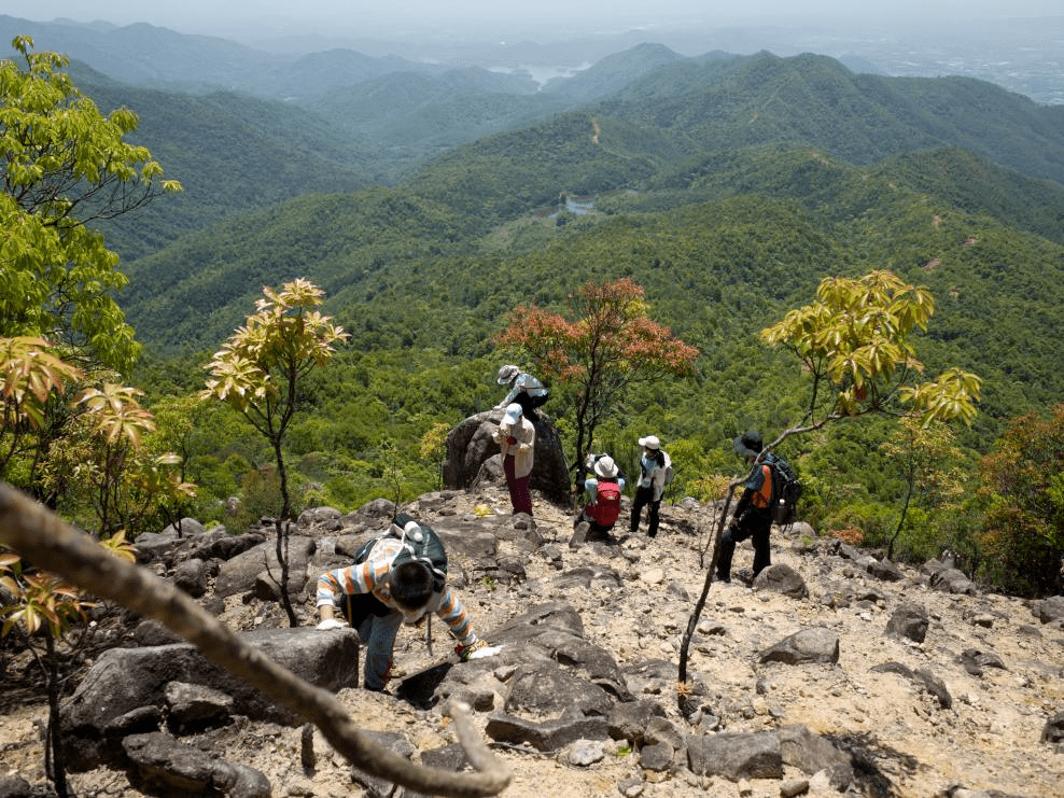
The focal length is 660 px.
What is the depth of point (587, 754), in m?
5.137
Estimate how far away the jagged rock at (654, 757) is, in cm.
514.1
